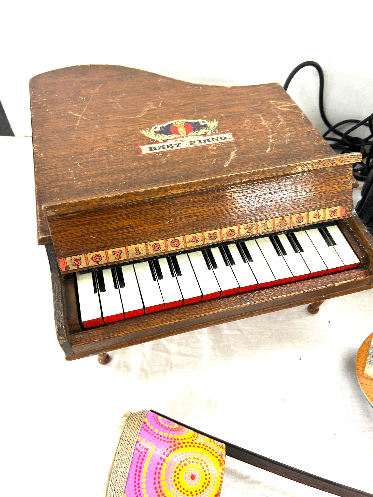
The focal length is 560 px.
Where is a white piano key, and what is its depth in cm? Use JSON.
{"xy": [88, 300], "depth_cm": 54.2}
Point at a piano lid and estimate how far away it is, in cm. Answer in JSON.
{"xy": [156, 137], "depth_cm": 60.3}
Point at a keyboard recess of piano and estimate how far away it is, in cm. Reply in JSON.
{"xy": [211, 274], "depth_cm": 56.8}
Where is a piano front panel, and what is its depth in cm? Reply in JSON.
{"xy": [199, 214], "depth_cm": 55.2}
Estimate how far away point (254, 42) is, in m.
0.79
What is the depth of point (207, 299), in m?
0.57
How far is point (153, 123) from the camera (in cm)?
62.0
